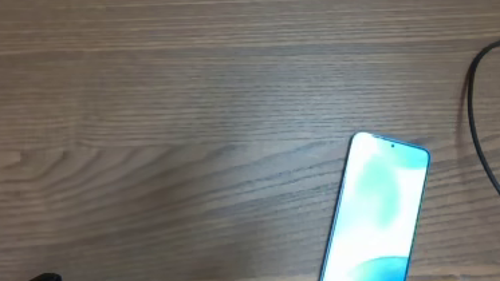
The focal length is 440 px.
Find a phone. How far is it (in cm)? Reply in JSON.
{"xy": [371, 241], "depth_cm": 39.1}
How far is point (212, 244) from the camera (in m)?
0.385
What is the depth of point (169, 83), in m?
0.397
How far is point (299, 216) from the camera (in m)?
0.395
